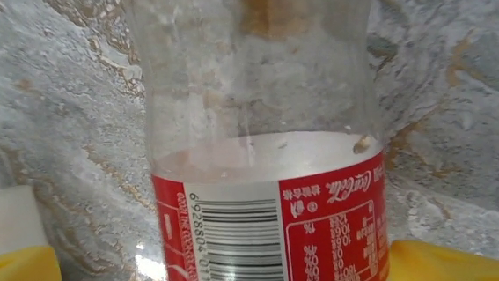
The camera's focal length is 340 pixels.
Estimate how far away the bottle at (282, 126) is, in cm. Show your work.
True size ≈ 8.9 cm
Opposite edges: (146, 136), (379, 119)
Size in the image = √((379 − 146)² + (136 − 119)²) = 234 px
Distance from the camera = focal length × true size ÷ size in the image = 340 × 8.9 ÷ 234 = 12.9 cm
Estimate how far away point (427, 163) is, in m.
0.110
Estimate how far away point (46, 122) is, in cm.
16.3
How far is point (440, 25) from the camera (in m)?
0.104
